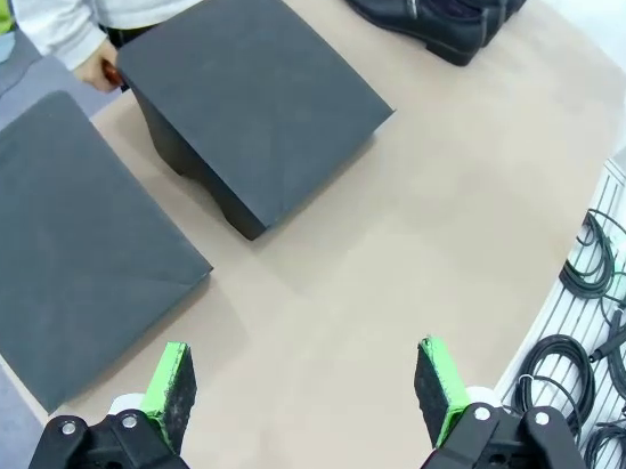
the surface at (381, 247) camera distance (meters):
0.468
the surface at (370, 64) range from camera (meters):
0.573
the surface at (560, 53) vs the surface at (504, 340) farther:
surface at (560, 53)
range to the surface at (233, 128) (meters):
0.403
viewer distance to the surface at (330, 215) (meters):
0.473
measured depth of the surface at (310, 315) (meters):
0.429
